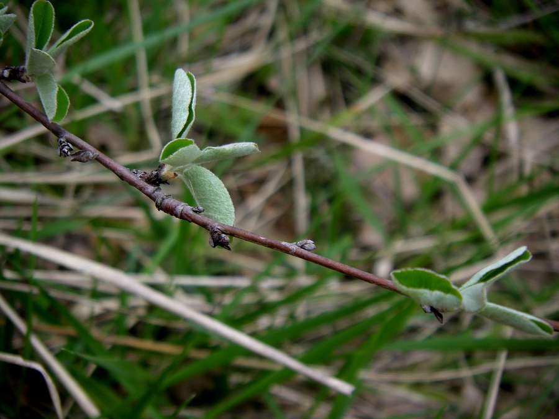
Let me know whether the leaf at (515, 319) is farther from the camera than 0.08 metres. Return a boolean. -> true
